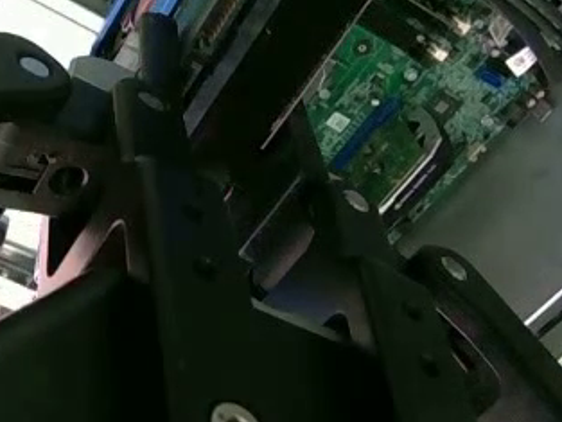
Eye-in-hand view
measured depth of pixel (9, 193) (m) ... 0.104
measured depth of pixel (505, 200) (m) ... 0.481
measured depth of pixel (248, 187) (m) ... 0.141
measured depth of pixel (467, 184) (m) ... 0.517
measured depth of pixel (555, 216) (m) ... 0.442
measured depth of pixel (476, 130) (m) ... 0.504
